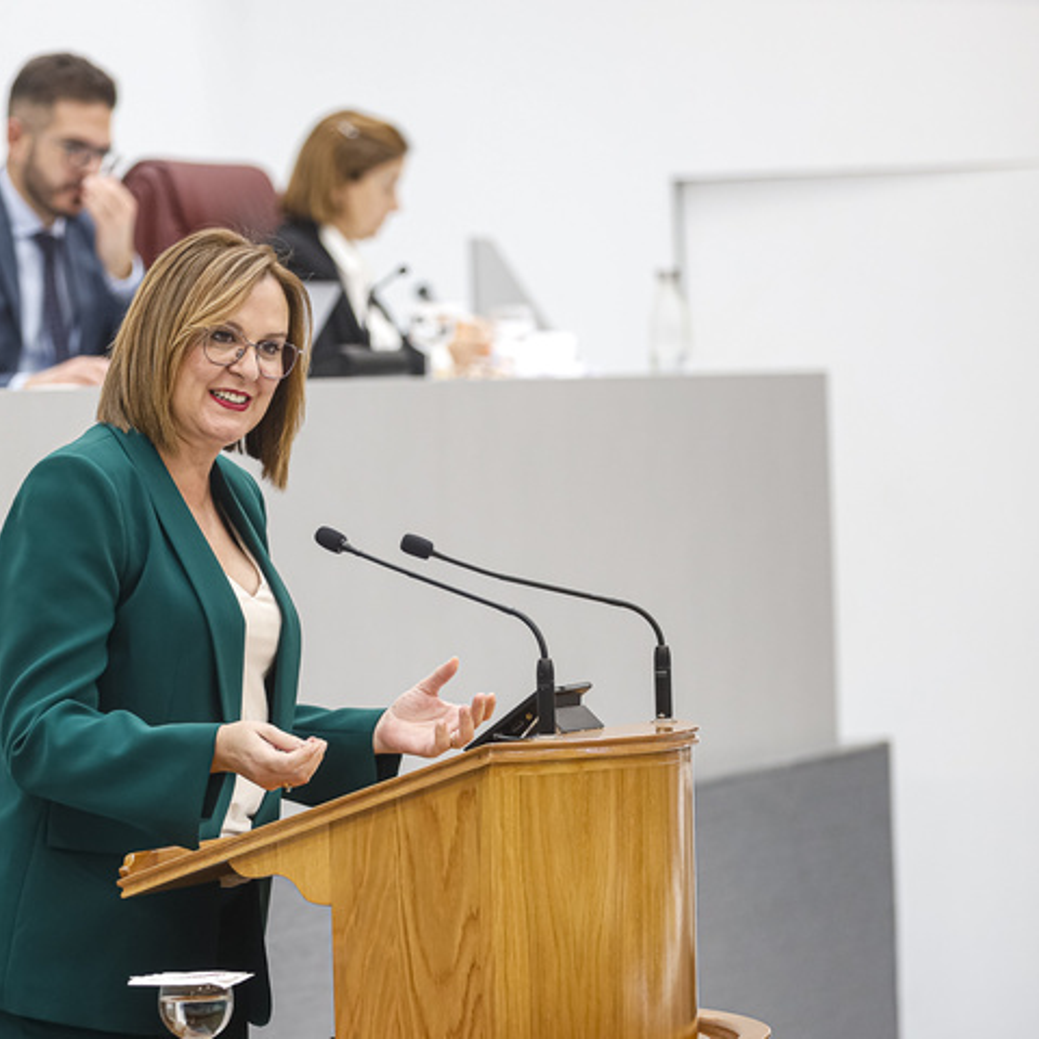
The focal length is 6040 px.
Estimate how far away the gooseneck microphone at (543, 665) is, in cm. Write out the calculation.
Edge pixels: (319, 527), (557, 728)
Physical span across the line of sight ≈ 38.6 cm
Apparent span = sqrt((557 - 319)^2 + (728 - 527)^2) = 312 px
Depth = focal length * physical span / apparent span = 6040 * 38.6 / 312 = 747.3 cm
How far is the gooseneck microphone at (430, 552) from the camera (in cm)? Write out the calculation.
Edge pixels: (405, 534), (673, 710)
Physical span across the line of sight ≈ 41.1 cm
Apparent span = sqrt((673 - 405)^2 + (710 - 534)^2) = 321 px
Depth = focal length * physical span / apparent span = 6040 * 41.1 / 321 = 773.3 cm
